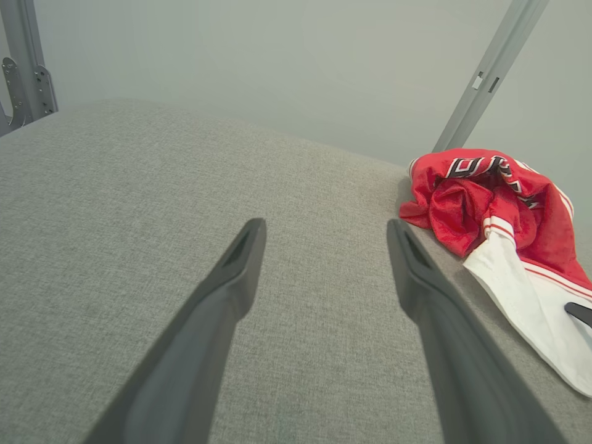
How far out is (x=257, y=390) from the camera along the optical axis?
171mm

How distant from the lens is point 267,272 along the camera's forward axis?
226mm

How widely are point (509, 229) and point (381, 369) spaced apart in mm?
177

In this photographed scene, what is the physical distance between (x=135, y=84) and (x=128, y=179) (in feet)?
1.877

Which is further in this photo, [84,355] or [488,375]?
[84,355]

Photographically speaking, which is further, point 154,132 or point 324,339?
point 154,132

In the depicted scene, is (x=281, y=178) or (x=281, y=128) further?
(x=281, y=128)

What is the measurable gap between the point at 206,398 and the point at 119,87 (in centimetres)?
84.9

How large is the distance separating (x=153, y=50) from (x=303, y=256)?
2.186 feet

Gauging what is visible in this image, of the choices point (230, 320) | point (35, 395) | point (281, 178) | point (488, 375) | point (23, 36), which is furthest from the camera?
point (23, 36)

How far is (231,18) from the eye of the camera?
0.608 metres

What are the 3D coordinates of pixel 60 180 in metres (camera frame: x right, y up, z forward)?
(-0.198, 0.035, 0.258)

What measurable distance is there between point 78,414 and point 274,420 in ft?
0.314

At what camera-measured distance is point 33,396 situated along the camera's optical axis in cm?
14.9

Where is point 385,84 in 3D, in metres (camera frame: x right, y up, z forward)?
(0.201, 0.311, 0.650)

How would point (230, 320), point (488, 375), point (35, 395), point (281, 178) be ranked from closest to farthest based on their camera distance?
point (488, 375), point (230, 320), point (35, 395), point (281, 178)

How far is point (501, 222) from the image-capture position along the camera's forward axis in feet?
0.850

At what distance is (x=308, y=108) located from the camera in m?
0.705

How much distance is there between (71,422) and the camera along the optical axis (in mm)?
146

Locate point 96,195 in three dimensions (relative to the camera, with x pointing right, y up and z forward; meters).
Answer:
(-0.162, 0.022, 0.250)

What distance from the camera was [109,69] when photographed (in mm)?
698

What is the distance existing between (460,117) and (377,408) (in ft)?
2.324

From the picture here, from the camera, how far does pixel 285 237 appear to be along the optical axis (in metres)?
0.256
